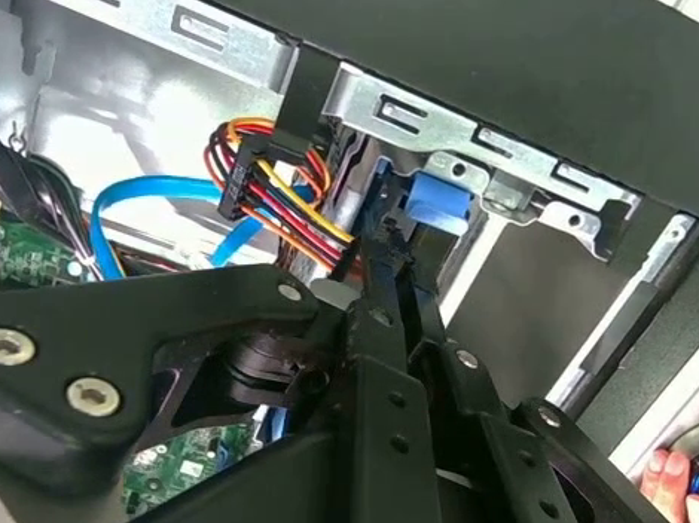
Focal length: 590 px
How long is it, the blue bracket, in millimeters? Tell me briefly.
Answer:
18 mm end to end.
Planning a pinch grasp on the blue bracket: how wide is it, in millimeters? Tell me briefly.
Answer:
Looks like 12 mm.
